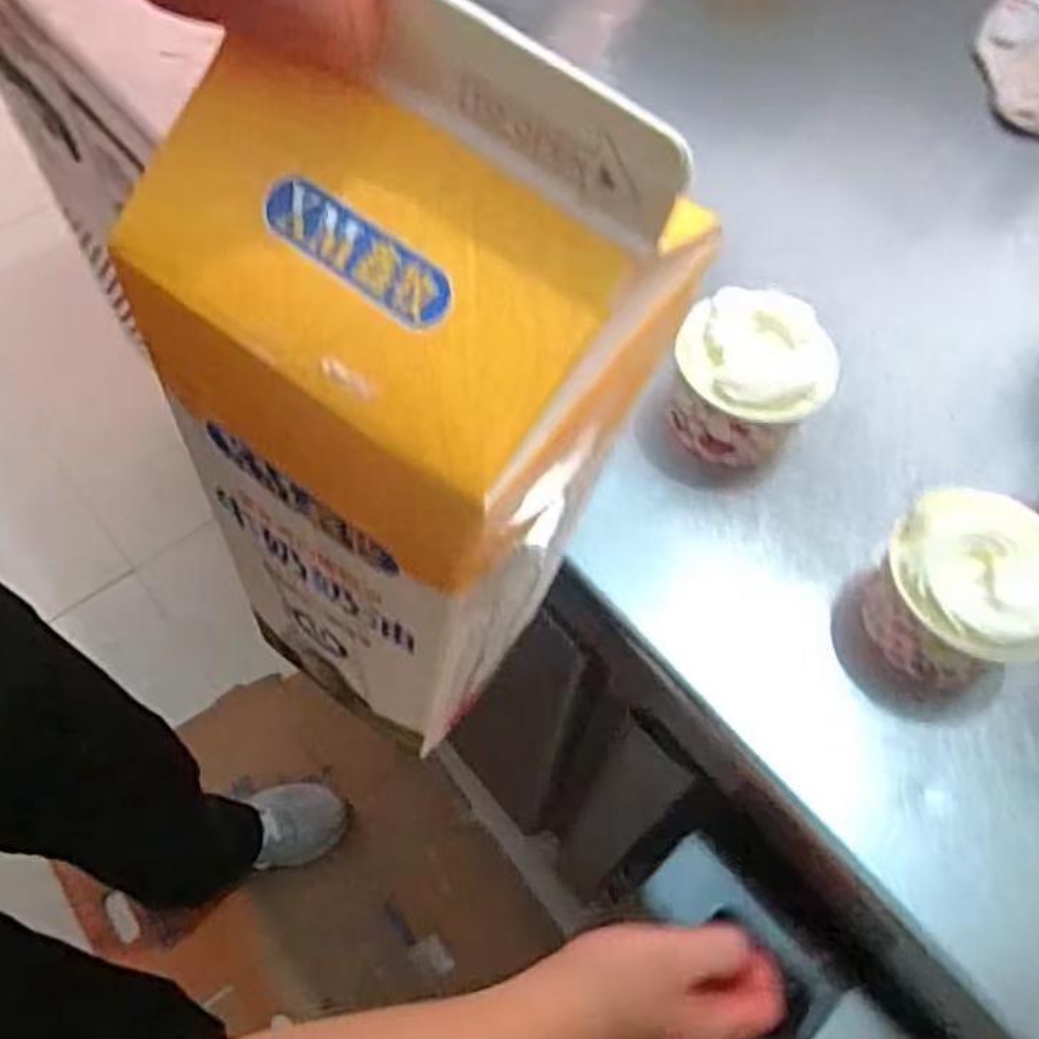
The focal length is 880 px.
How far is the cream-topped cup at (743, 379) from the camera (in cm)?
46.6
